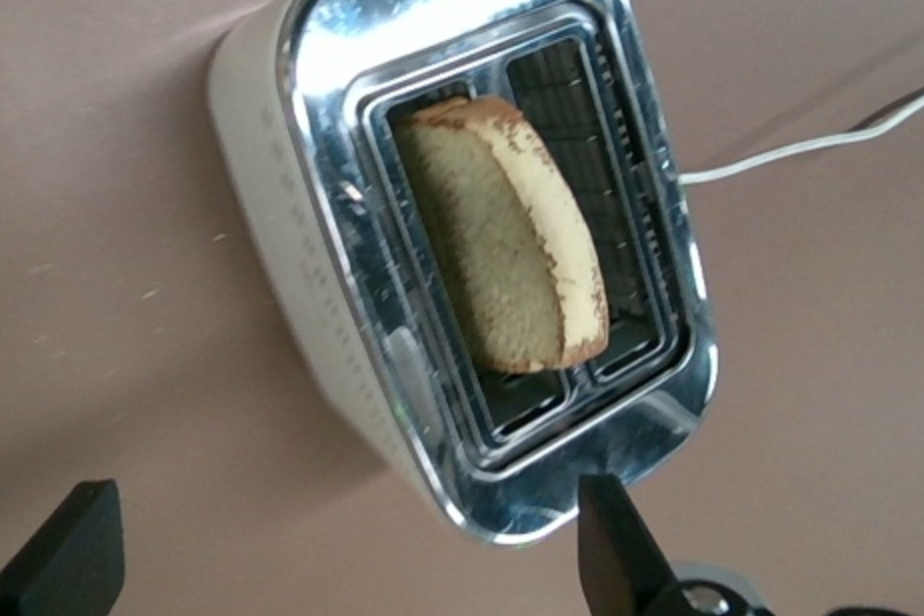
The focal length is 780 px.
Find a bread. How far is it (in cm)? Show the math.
Position in the image: (515, 257)
Edges: (462, 99), (554, 366)
Apparent size = √((554 - 462)² + (366 - 99)²) = 282 px
Real size ≈ 10.0 cm
Depth = focal length · real size / apparent size = 780 · 10.0 / 282 = 27.7 cm
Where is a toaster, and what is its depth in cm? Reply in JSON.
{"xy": [503, 1], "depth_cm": 28.9}
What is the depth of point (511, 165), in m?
0.253
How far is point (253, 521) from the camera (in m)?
0.456
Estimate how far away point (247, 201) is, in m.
0.413
